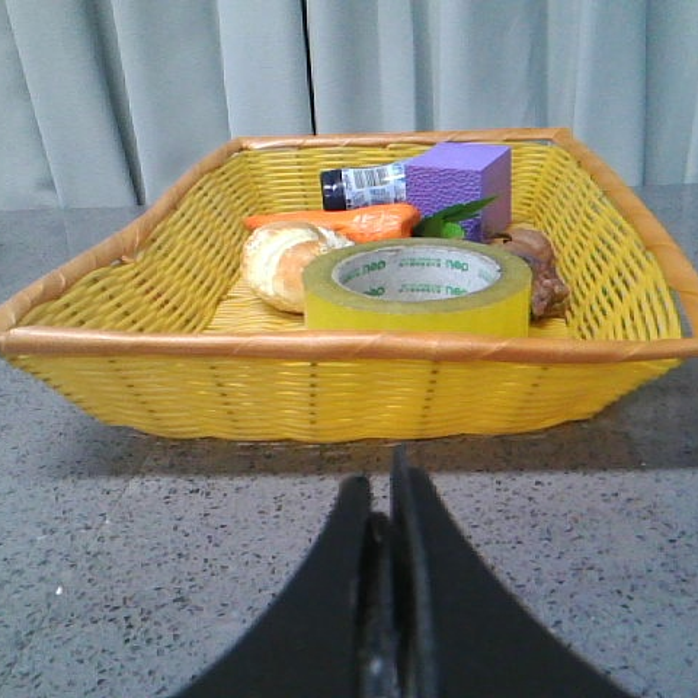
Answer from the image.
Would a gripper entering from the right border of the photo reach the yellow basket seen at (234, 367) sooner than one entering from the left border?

no

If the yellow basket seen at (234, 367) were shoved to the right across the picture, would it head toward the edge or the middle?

the middle

